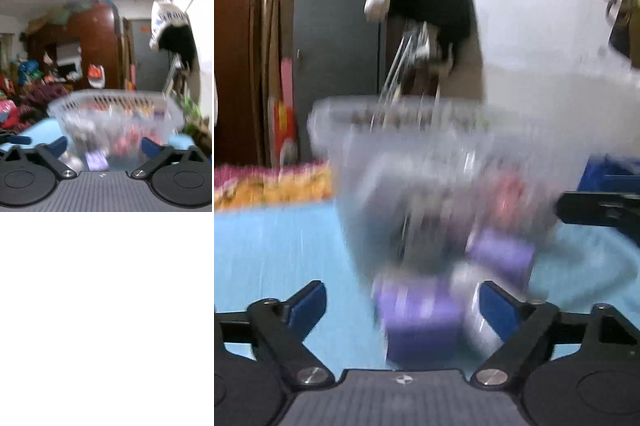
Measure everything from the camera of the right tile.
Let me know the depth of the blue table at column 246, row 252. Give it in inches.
10.5in from the camera.
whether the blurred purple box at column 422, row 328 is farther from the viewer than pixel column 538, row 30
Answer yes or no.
no
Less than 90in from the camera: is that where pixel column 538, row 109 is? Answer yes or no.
yes
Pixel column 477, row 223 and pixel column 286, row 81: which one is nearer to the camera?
Pixel column 477, row 223, by the look of it.
